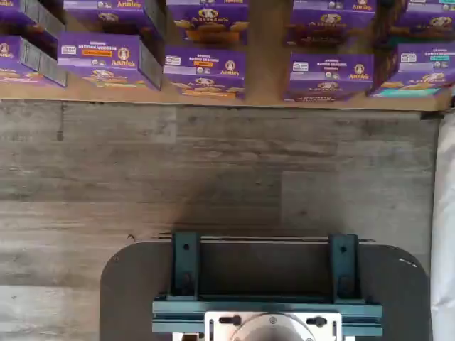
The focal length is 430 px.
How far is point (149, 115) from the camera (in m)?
1.007
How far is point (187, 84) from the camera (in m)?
0.799
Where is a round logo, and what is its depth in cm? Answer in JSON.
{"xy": [207, 13], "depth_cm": 76.4}
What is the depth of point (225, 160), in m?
1.002
